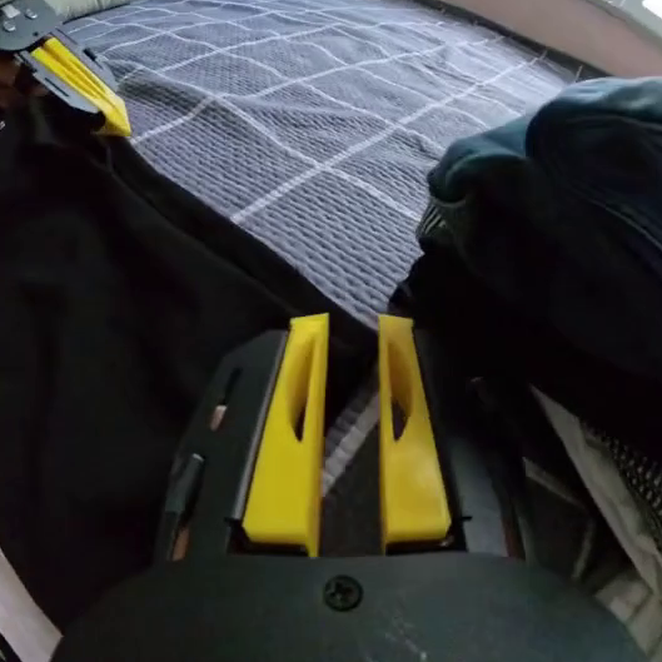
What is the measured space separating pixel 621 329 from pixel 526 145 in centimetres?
8.2

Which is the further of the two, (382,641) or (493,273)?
(493,273)

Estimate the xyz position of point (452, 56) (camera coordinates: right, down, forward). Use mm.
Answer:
(317, -761, 757)

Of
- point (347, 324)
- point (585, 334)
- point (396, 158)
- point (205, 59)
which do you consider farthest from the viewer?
point (205, 59)

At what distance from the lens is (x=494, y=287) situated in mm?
147

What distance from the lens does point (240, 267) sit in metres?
0.272

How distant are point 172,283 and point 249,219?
0.323 ft

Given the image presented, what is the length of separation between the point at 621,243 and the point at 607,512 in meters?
0.175

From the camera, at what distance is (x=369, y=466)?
21.8cm

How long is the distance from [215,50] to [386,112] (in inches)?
14.54

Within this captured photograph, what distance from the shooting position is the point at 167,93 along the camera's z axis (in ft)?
1.319

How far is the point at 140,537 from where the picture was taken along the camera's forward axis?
0.551 feet

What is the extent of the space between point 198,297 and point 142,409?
91 millimetres

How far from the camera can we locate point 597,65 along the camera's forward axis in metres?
1.042

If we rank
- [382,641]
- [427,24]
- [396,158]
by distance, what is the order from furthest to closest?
[427,24], [396,158], [382,641]

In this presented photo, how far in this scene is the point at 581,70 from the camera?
1103 millimetres

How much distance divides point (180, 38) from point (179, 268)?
2.177ft

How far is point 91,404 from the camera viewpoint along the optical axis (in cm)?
20.1

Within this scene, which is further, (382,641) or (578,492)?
(578,492)

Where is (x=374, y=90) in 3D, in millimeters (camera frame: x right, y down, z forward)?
(67, -416, 522)

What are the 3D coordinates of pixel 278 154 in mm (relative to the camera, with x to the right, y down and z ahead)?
(-64, -201, 374)

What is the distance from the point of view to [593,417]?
0.145 metres

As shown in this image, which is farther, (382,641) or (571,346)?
(571,346)
